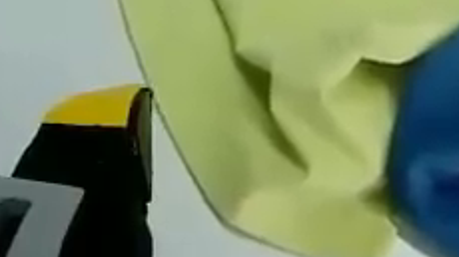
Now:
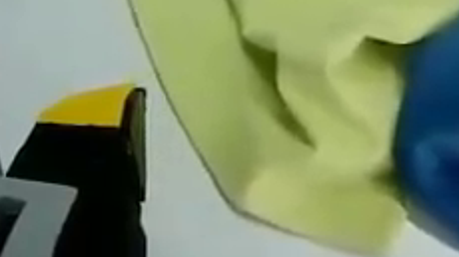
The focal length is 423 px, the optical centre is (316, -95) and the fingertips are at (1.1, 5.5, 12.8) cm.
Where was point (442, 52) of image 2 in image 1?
[435, 72]
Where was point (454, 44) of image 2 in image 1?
[447, 63]
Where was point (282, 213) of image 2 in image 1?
[275, 231]
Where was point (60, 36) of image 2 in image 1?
[51, 45]
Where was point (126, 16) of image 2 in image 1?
[119, 26]
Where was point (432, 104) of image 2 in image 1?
[425, 123]
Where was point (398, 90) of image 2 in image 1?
[391, 110]
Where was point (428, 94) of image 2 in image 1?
[421, 113]
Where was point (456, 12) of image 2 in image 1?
[449, 31]
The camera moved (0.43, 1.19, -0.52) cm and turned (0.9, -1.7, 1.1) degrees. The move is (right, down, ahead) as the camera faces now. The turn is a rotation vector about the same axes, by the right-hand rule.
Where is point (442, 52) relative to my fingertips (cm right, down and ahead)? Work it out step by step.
In image 1: (435, 72)
Lens distortion: too large to triangulate
Estimated depth ≈ 19.4 cm
Right of the camera ≈ 6.2 cm
Down from the camera ≈ 7.3 cm
Offset = (right, down, depth) - fingertips = (6.2, 7.3, 19.4) - (1.1, 5.5, 12.8) = (5.1, 1.8, 6.6) cm
Between the fingers? no
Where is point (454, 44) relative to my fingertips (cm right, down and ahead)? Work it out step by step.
In image 1: (447, 63)
Lens distortion: too large to triangulate
Estimated depth ≈ 19.8 cm
Right of the camera ≈ 7.0 cm
Down from the camera ≈ 7.1 cm
Offset = (right, down, depth) - fingertips = (7.0, 7.1, 19.8) - (1.1, 5.5, 12.8) = (5.9, 1.6, 7.0) cm
Between the fingers? no
